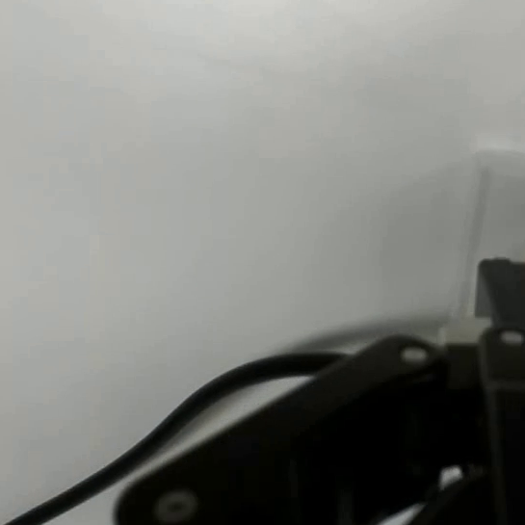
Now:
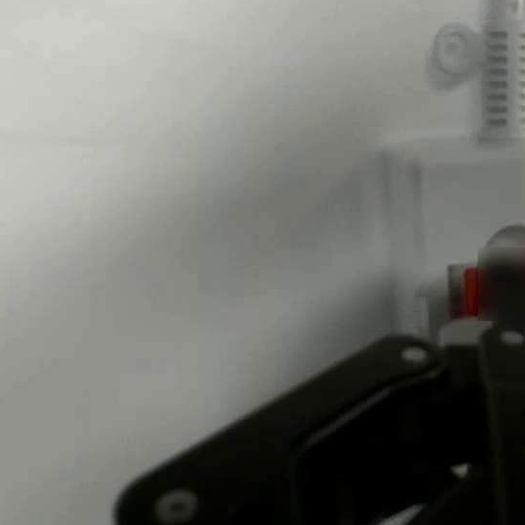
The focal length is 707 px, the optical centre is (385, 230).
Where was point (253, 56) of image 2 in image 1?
[397, 53]
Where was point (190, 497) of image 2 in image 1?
on the gripper
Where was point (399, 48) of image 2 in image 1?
[508, 70]
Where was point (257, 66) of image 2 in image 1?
[398, 62]
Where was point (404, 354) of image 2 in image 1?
on the gripper
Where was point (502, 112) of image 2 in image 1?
out of view
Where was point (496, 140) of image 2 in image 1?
out of view
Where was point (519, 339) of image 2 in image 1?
on the gripper
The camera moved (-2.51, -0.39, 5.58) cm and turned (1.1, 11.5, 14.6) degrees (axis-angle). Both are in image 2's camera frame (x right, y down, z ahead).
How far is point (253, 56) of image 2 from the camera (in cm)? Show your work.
Match in image 1: (397, 53)
Lens distortion: small
Without the rotation = (397, 53) rotated by (-1.1, -11.5, -14.6) degrees = (211, 84)
Shift in x = 211 − 253 = -42 px
Pixels from centre = 211 − 385 = -174 px
Depth = (focal length × move right − pixels from centre × move ahead) / shift = (707 × (-2.51) − (-174) × 5.58) / (-42) = (-1774.57 − (-970.92)) / (-42) = -803.65 / (-42) = 19.1 cm
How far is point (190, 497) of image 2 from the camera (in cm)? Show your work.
Match in image 1: it moves with the camera, so can't triangulate
Depth by eye ≈ 8.7 cm
